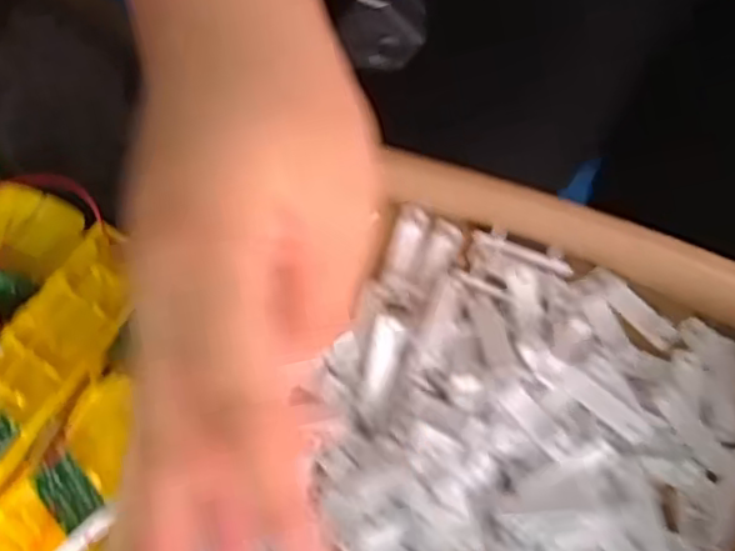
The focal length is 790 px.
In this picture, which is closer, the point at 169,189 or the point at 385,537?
the point at 169,189

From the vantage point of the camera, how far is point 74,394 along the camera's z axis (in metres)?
0.36

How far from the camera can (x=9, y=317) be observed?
37.2cm

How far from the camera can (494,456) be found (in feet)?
0.97

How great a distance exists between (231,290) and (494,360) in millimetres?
164

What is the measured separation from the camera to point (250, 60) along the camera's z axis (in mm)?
170

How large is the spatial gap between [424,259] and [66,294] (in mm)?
179

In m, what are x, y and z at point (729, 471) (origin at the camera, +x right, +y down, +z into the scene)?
(0.128, 0.070, 0.306)

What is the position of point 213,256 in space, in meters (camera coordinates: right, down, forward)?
(-0.032, -0.004, 0.161)

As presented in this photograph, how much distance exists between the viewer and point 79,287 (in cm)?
37.9

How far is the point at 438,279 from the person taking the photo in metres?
0.32

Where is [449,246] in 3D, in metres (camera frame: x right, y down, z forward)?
(0.031, -0.011, 0.317)

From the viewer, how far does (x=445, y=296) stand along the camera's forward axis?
0.31m

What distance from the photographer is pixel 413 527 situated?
0.30 m

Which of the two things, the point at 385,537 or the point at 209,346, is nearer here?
the point at 209,346

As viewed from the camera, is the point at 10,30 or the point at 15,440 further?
the point at 10,30

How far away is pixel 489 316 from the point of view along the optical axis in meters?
0.31

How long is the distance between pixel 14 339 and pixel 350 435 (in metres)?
0.17

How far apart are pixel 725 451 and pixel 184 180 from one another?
0.767 feet

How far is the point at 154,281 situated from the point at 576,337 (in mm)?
189

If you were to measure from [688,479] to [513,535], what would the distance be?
0.07 meters

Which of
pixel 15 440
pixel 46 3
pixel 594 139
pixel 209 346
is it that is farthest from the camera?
pixel 46 3

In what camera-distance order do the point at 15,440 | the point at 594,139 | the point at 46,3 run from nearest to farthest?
1. the point at 15,440
2. the point at 594,139
3. the point at 46,3
